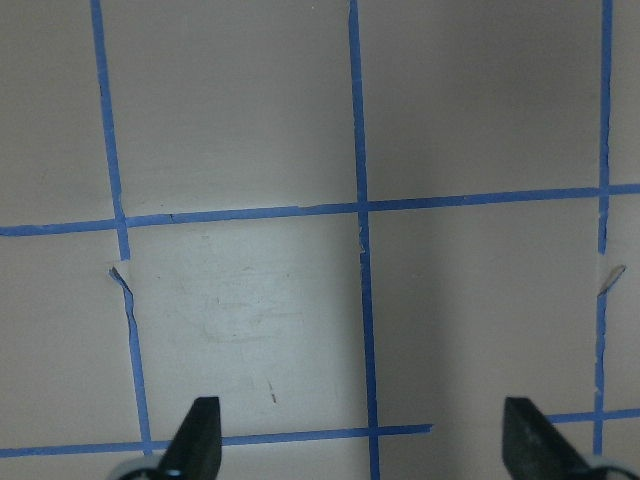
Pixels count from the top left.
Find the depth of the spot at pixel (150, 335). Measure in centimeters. The spot at pixel (150, 335) sits about 47.3 cm away.
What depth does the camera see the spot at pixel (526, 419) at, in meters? Roughly 0.130 m.
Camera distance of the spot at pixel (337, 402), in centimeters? The depth is 48.6 cm.
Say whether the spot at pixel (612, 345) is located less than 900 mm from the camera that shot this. yep
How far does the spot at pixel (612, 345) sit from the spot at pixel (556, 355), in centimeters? About 6.0 cm apart.
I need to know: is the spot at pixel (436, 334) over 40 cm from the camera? yep
